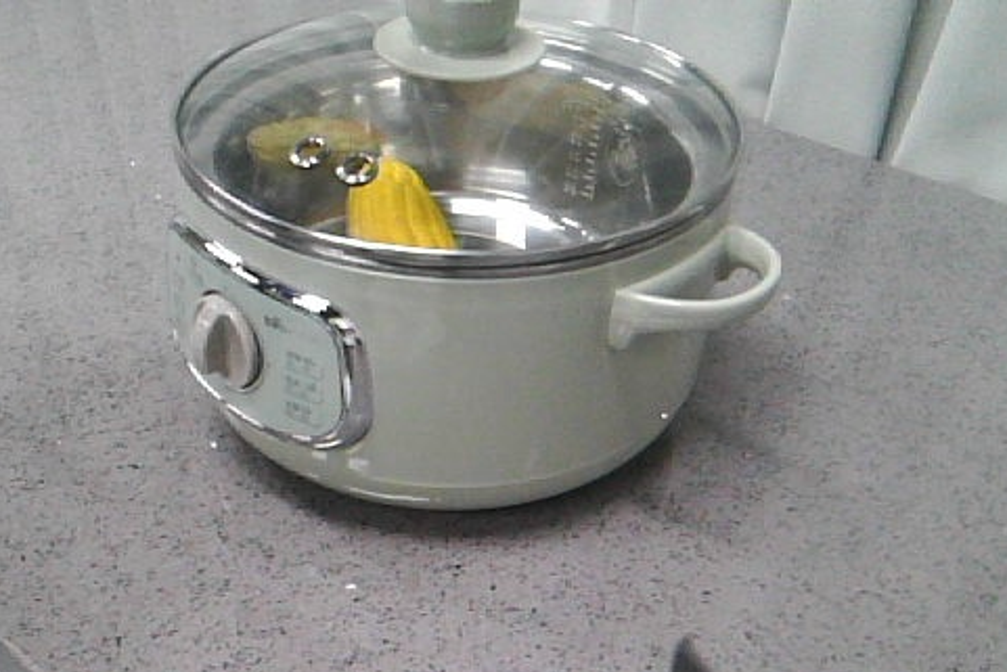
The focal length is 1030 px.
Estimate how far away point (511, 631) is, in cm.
41.4
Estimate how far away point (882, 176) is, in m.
0.697
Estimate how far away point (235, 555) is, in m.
0.443
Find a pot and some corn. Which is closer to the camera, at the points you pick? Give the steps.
Pot: at (476, 350), depth ≈ 37.6 cm
Corn: at (392, 210), depth ≈ 46.9 cm
Depths: 37.6 < 46.9
Closer: pot
